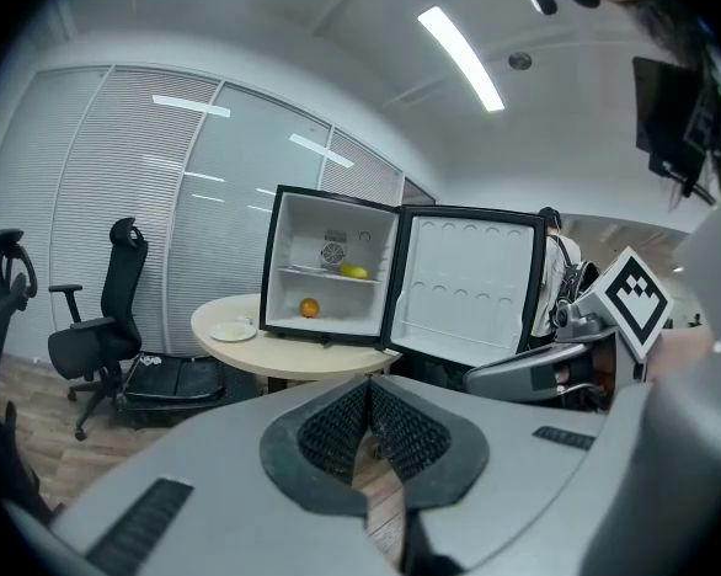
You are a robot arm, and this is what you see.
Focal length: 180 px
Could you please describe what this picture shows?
A gripper faces an open mini fridge with fruit inside, standing on a round table in an office with a black chair and glass partitions.
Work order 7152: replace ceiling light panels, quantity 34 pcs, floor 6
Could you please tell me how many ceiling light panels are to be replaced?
The work order calls for 34 pcs of ceiling light panels.
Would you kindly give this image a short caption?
Gripper facing an open mini fridge
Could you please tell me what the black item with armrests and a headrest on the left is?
An office chair
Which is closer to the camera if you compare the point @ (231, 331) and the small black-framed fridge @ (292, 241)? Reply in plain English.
Of the point @ (231, 331) and the small black-framed fridge @ (292, 241), the lower depth value goes to the point @ (231, 331).
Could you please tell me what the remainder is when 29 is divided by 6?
The remainder is 5.
